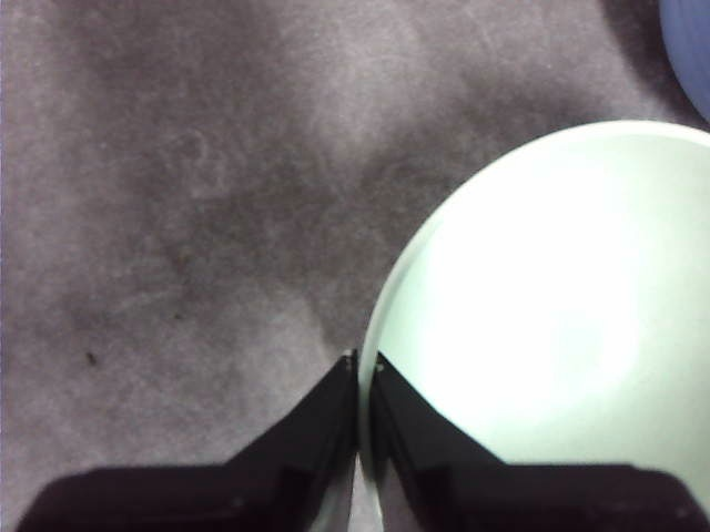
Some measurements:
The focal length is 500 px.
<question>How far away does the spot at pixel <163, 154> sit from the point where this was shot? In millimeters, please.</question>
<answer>The camera is 167 mm from the spot at pixel <163, 154>.</answer>
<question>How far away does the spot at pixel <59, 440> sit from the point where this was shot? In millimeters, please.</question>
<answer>The camera is 160 mm from the spot at pixel <59, 440>.</answer>
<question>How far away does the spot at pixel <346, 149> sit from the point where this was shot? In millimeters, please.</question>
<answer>The camera is 177 mm from the spot at pixel <346, 149>.</answer>
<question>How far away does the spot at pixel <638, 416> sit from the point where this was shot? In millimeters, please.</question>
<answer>The camera is 160 mm from the spot at pixel <638, 416>.</answer>
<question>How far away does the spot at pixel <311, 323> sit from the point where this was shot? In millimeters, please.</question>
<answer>The camera is 173 mm from the spot at pixel <311, 323>.</answer>
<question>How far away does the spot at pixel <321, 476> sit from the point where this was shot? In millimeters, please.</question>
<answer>The camera is 80 mm from the spot at pixel <321, 476>.</answer>
